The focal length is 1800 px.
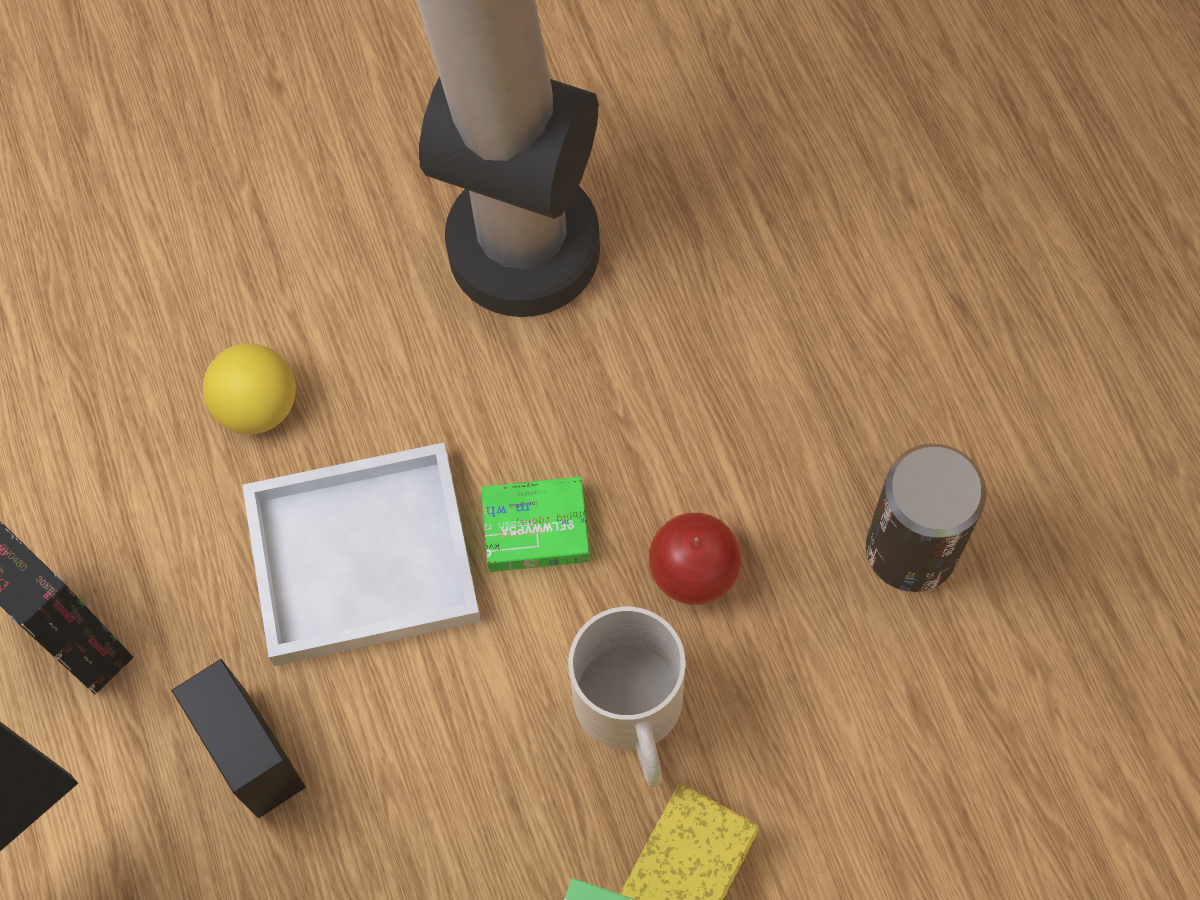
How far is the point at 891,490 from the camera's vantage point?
3.858 feet

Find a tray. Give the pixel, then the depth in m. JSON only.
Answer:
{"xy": [359, 554], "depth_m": 1.293}

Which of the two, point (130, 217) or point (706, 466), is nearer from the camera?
point (706, 466)

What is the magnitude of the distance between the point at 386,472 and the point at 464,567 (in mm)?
100

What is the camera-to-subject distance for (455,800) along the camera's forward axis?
122.6 centimetres

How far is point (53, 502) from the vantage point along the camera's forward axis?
1.32 m

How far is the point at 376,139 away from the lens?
1.43 m

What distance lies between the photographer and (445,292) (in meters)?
1.38

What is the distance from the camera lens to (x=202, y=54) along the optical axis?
57.74 inches

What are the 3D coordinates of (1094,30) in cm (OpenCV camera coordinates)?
(40.0, -34.0, 145.6)

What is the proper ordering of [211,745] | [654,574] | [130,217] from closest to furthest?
[211,745] → [654,574] → [130,217]

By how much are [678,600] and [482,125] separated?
0.35m

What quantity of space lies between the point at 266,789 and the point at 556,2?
686 mm

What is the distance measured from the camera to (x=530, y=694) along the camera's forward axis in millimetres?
1253

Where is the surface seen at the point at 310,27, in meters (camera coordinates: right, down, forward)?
(-0.237, -0.347, 1.474)

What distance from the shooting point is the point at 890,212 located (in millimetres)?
1395

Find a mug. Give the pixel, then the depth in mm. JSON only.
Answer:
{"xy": [628, 682], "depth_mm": 1251}

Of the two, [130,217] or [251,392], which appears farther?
[130,217]

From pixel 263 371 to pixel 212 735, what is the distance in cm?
27.0
